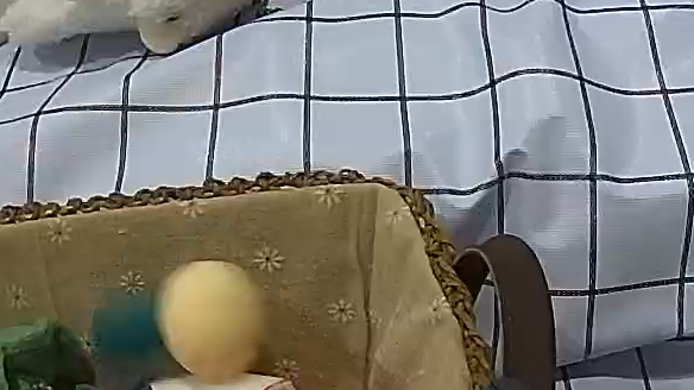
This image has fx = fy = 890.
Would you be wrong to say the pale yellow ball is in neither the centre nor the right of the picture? no
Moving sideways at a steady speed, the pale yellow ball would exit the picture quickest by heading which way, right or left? left
